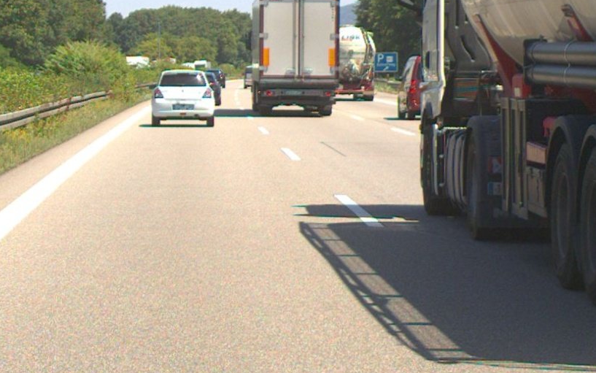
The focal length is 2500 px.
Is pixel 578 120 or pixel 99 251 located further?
pixel 99 251

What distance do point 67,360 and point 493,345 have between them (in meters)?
2.50

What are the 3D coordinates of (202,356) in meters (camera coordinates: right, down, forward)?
(-0.51, 0.90, 13.29)

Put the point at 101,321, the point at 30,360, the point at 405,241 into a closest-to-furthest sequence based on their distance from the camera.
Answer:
1. the point at 30,360
2. the point at 101,321
3. the point at 405,241

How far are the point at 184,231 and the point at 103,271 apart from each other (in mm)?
4811

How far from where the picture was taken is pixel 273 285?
1776cm

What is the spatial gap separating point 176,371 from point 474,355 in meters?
1.76

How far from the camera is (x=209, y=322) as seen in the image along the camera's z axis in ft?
49.7

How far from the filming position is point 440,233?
23.5 m

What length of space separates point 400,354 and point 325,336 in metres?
0.97

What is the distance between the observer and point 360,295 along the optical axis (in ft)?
55.6

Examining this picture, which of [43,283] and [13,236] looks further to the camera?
[13,236]

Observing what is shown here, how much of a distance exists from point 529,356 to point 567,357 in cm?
20

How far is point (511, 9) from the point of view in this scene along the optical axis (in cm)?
2153

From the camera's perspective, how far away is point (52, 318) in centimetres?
1523

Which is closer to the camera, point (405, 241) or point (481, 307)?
point (481, 307)

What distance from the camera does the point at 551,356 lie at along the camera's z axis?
13542 mm

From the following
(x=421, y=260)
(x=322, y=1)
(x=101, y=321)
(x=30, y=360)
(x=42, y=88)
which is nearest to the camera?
(x=30, y=360)

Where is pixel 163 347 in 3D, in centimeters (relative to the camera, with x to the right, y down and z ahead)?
(-74, 88, 1378)

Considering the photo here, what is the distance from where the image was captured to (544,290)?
57.8 feet

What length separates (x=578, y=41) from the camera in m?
18.0

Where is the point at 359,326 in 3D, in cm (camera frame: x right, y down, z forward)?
(36, 83, 1494)

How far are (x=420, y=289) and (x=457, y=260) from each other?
280cm
